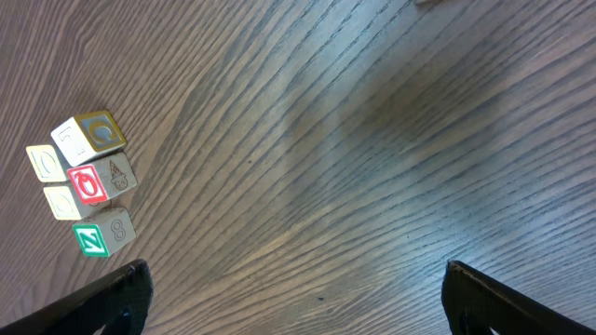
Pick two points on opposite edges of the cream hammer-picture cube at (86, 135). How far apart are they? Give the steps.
True size ≈ 3.2 cm
Edges: (78, 115), (96, 157)
Size in pixels = √((96 − 78)² + (157 − 115)²) = 46 px
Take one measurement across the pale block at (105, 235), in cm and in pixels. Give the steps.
True size ≈ 3.9 cm
Edges: (96, 212), (113, 252)
Size in pixels = √((113 − 96)² + (252 − 212)²) = 43 px
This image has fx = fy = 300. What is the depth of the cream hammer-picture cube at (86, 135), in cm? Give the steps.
Distance from the camera = focal length × true size ÷ size in pixels = 300 × 3.2 ÷ 46 = 20.9 cm
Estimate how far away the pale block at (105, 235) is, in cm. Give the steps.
Distance from the camera = focal length × true size ÷ size in pixels = 300 × 3.9 ÷ 43 = 27.2 cm
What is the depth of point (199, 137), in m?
0.219
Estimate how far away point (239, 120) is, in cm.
20.5
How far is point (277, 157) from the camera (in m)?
0.206
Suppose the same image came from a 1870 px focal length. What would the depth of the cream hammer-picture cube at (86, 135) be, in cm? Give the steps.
Distance from the camera = focal length × true size ÷ size in pixels = 1870 × 3.2 ÷ 46 = 130.1 cm
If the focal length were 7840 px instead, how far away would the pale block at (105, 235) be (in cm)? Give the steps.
Distance from the camera = focal length × true size ÷ size in pixels = 7840 × 3.9 ÷ 43 = 711.1 cm
